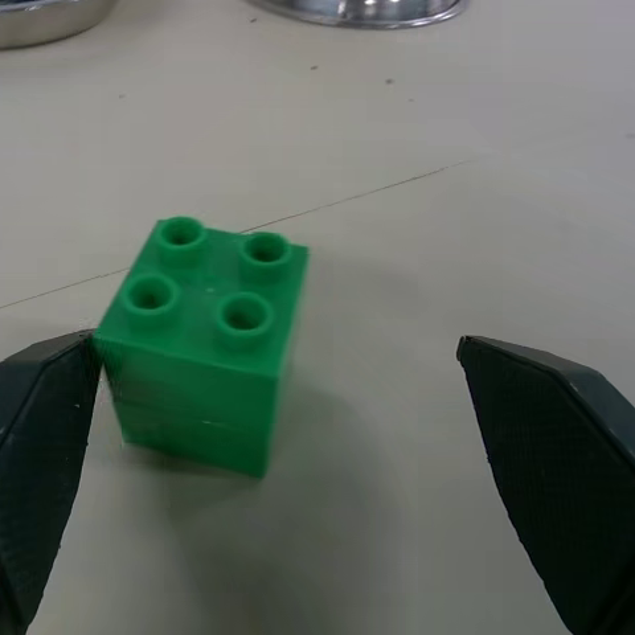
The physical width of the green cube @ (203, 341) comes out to 34 millimeters.
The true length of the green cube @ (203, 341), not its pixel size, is 50 millimeters.
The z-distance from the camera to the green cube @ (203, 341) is 93 millimeters.
